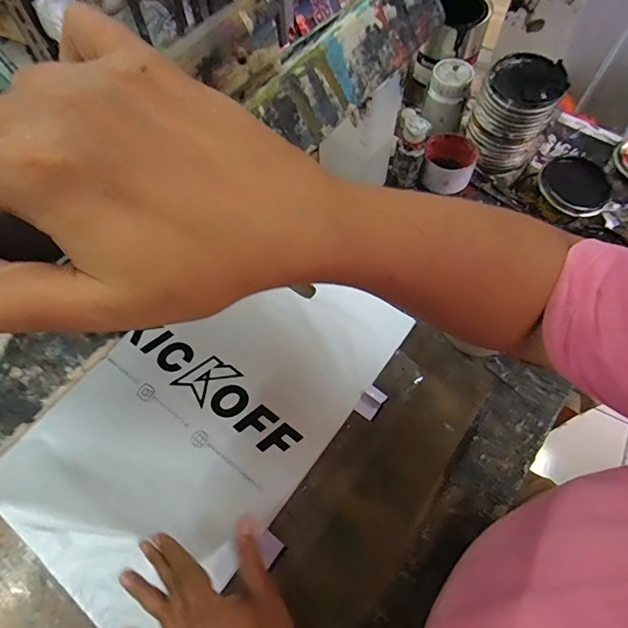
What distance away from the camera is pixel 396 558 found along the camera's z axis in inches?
18.68

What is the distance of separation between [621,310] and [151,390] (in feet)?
1.672

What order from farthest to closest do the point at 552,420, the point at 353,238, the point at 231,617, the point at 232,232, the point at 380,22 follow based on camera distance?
the point at 552,420 → the point at 231,617 → the point at 380,22 → the point at 353,238 → the point at 232,232

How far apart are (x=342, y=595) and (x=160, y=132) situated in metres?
0.489

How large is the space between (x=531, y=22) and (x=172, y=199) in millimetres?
682

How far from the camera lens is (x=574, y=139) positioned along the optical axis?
2.377 ft

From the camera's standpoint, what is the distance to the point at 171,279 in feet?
0.483

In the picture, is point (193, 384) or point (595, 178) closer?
point (193, 384)

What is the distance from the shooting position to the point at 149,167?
5.56 inches

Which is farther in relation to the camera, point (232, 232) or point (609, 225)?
point (609, 225)

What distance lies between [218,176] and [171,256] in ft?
0.113

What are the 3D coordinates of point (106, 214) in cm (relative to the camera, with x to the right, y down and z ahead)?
(-6.7, -3.2, 13.7)

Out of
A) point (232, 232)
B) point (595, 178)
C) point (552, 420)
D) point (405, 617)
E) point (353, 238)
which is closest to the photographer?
point (232, 232)

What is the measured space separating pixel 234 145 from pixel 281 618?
0.380 metres

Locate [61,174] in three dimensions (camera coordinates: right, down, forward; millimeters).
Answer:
(-78, -43, 131)

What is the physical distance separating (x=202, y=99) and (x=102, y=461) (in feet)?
1.550

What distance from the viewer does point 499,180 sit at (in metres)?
0.666

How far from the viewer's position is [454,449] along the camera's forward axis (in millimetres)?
518

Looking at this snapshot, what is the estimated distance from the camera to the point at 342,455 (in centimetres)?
52.2

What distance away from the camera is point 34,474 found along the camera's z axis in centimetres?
48.0

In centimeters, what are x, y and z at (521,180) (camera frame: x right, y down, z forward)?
(33.3, -21.4, 68.1)

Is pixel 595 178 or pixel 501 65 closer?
pixel 501 65

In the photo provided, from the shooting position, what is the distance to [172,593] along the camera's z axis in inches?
14.40
